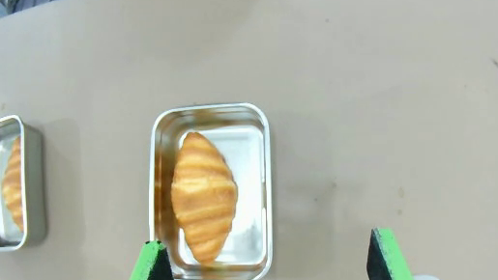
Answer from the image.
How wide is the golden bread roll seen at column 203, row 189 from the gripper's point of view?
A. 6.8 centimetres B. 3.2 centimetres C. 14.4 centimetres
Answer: A. 6.8 centimetres
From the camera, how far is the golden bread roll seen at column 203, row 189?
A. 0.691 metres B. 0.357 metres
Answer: B. 0.357 metres
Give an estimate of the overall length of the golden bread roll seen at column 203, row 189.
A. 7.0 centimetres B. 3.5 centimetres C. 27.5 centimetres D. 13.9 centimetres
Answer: D. 13.9 centimetres
